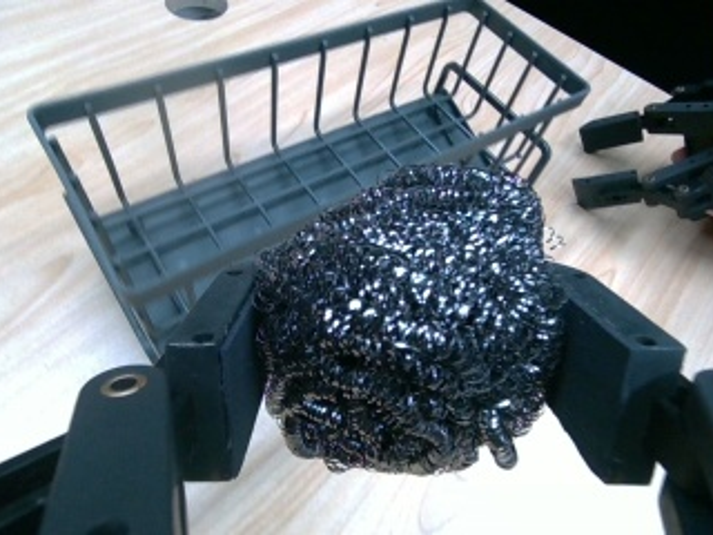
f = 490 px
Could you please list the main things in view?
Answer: Metal scourer, wire basket, black grippers, wood-grain surface.
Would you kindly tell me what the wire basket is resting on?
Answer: The wire basket is resting on a surface with a light wood-grain look.
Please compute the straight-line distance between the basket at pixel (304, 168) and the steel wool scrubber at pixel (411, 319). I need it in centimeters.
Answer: 21.1cm
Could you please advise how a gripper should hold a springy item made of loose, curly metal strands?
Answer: Grip it gently but firmly around its middle, taking care not to snag the loose strands.
